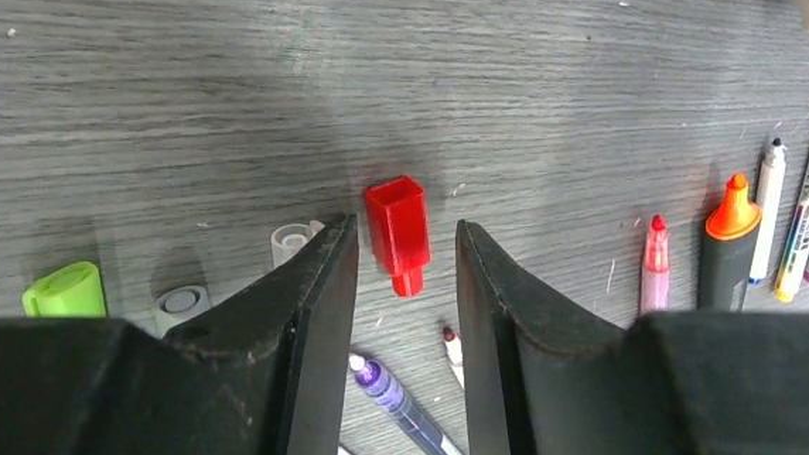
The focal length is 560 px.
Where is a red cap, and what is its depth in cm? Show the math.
Location: (398, 216)
Opposite edges: (373, 241), (426, 233)
Apparent size = √((426 - 373)² + (241 - 233)²) = 54 px
Real size ≈ 1.5 cm
Distance from the camera = focal length × real size / apparent size = 560 × 1.5 / 54 = 15.6 cm
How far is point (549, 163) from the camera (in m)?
0.181
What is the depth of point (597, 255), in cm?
21.5
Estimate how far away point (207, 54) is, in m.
0.116
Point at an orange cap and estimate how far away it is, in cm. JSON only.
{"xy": [737, 216], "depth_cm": 23.0}
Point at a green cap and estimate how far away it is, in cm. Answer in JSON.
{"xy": [70, 291], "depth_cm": 11.1}
